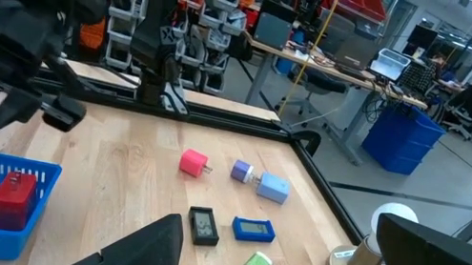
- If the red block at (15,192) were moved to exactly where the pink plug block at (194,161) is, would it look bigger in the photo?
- No.
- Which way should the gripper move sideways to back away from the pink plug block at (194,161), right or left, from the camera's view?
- Right.
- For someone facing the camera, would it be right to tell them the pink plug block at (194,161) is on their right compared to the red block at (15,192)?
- No.
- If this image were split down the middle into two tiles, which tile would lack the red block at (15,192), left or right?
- Right.
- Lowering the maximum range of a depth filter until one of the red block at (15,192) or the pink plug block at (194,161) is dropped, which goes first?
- The pink plug block.
